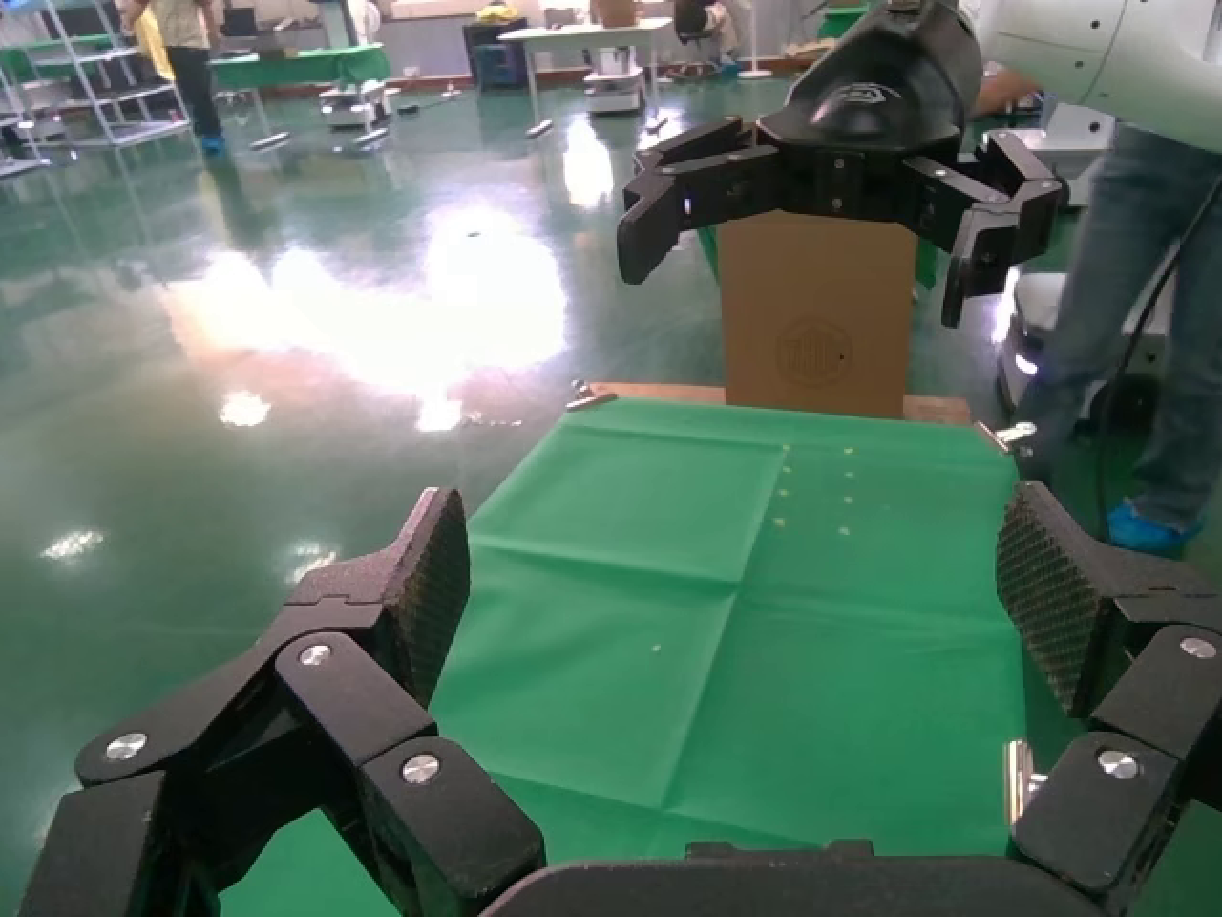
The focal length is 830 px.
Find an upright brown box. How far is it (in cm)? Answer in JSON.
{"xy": [814, 316], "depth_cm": 166.2}
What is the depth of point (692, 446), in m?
1.042
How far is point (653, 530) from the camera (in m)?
0.904
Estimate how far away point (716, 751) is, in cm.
66.1
